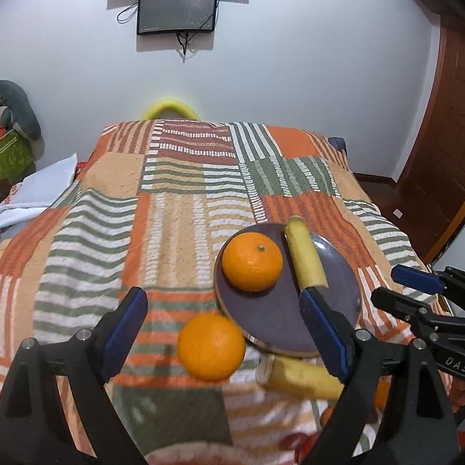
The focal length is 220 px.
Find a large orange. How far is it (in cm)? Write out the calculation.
Location: (252, 260)
Edges: (221, 261), (282, 261)
Size in the image = 282 − 221 = 61 px
True size ≈ 6.6 cm
Distance = focal length × true size / size in the image = 220 × 6.6 / 61 = 23.8 cm
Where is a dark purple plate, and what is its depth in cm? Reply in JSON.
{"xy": [268, 317], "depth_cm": 22.8}
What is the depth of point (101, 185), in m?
0.343
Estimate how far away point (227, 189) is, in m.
0.403
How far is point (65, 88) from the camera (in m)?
0.821
